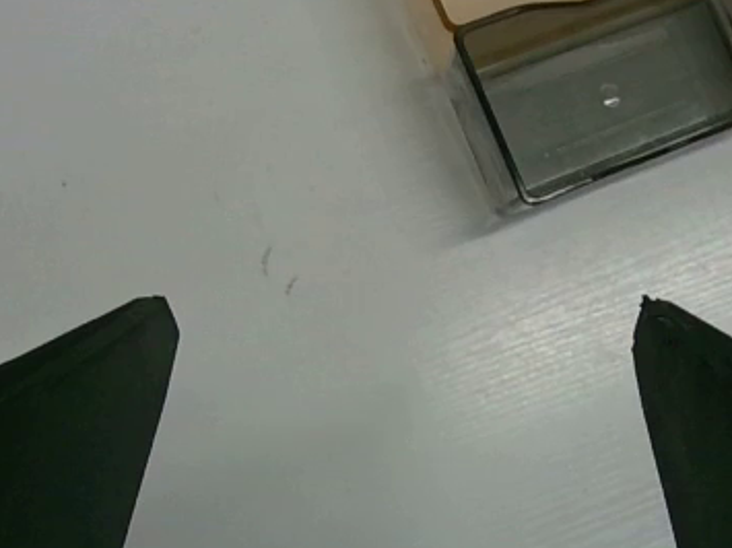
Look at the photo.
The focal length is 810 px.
Which sits in front relative to the camera, pixel column 706, row 120 or pixel column 506, row 174? Reply in plain English.
Out of pixel column 706, row 120 and pixel column 506, row 174, closest to the camera is pixel column 506, row 174.

Which sits in front relative to the camera, pixel column 62, row 343 or pixel column 627, row 458? Reply in plain English.
Out of pixel column 62, row 343 and pixel column 627, row 458, closest to the camera is pixel column 62, row 343.

Less than 20 cm between the lens and pixel column 409, row 371? Yes or no?
No

What's the distance from my viewpoint to pixel column 512, row 227 in cm? Roughly is fine. Reply in plain English.
The image puts pixel column 512, row 227 at a depth of 38 cm.

Is pixel column 213, row 5 less than 20 cm out from the lens? Yes or no?
No

